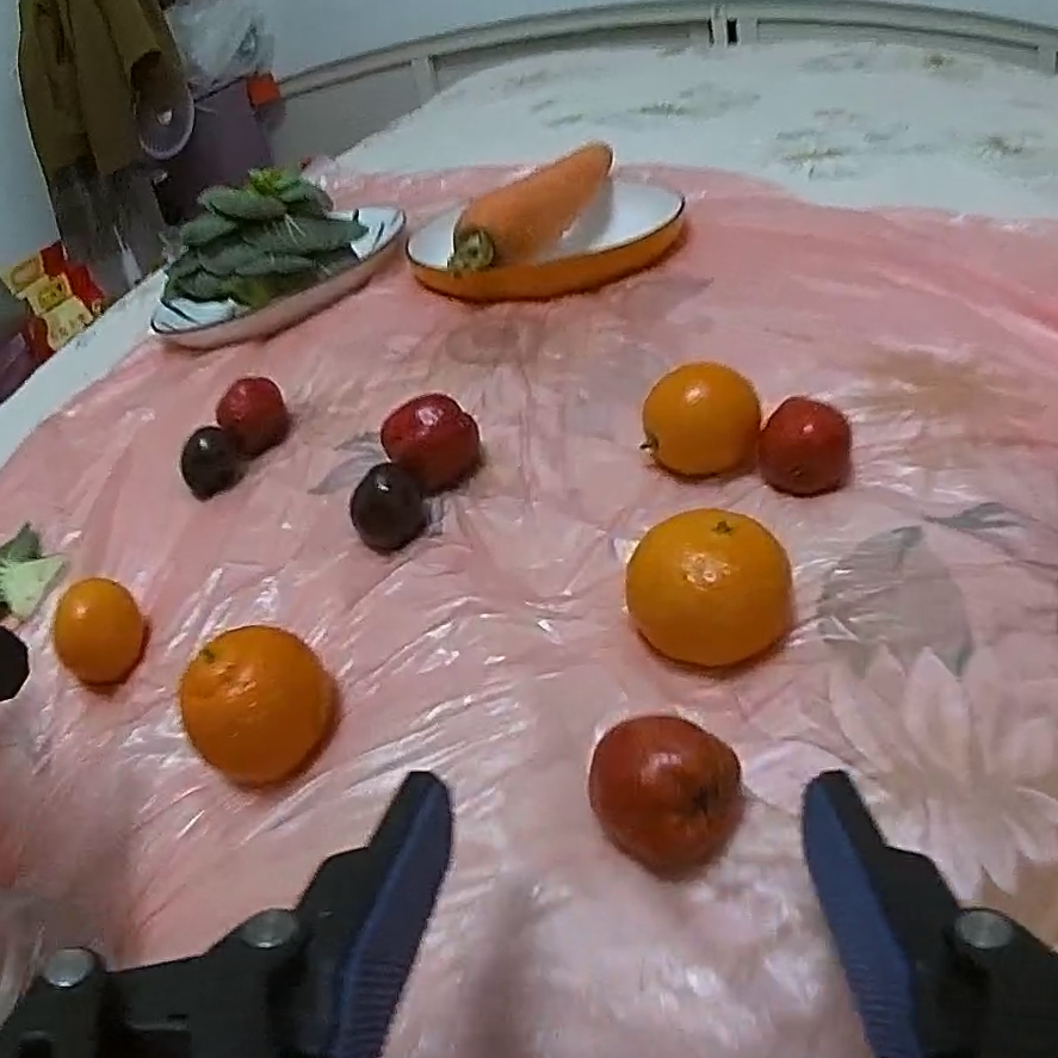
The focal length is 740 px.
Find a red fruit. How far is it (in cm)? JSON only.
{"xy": [663, 792], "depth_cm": 14.5}
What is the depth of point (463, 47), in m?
1.495
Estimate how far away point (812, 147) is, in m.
0.518
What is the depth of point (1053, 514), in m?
0.226
